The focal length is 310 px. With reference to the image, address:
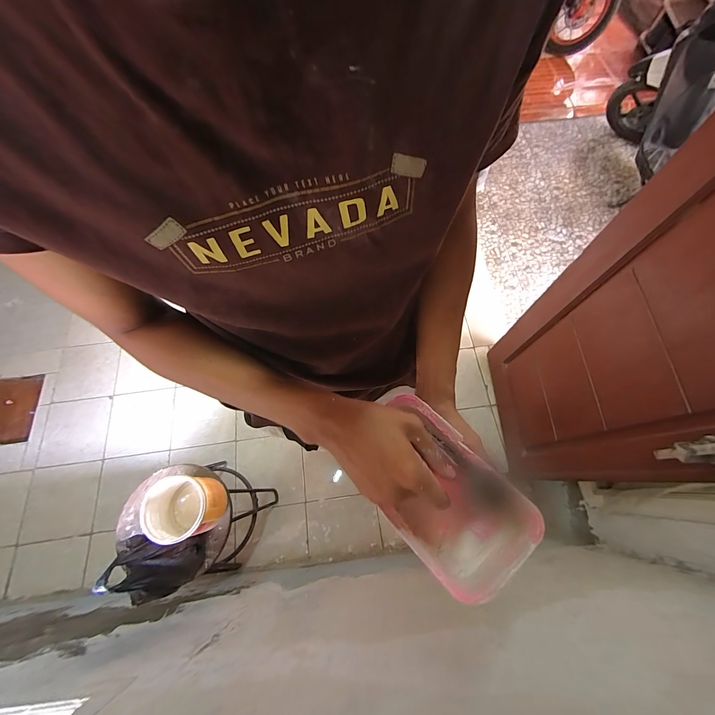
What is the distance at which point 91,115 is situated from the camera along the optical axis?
14.3 cm

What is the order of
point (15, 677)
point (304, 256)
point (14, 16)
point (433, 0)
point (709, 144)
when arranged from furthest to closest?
point (15, 677) → point (709, 144) → point (304, 256) → point (433, 0) → point (14, 16)

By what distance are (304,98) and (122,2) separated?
0.07 m

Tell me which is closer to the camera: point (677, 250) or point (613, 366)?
point (677, 250)

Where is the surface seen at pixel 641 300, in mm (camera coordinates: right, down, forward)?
(622, -126, 687)

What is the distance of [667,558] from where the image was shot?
31.37 inches

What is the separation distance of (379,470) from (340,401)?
0.07 meters

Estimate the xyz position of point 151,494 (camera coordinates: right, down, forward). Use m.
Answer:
(-0.544, 0.362, 0.830)

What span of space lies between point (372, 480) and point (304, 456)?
3.969 ft

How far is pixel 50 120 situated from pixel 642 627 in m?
0.97

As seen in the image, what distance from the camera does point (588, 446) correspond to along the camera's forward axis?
883mm

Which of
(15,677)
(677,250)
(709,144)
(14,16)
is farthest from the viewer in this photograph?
(15,677)

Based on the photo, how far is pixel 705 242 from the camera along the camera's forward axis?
0.55m

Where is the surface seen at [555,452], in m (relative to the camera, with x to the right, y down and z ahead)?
(0.646, 0.310, 1.022)

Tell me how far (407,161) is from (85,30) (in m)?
0.16

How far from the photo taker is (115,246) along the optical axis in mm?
194

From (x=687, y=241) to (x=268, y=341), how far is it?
776 millimetres

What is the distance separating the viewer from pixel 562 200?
6.396ft

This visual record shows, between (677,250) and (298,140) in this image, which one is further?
(677,250)

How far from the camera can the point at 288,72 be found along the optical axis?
0.472ft

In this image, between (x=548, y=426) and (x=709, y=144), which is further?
(x=548, y=426)

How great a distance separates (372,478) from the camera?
0.886 feet

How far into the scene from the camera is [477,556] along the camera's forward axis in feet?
1.10
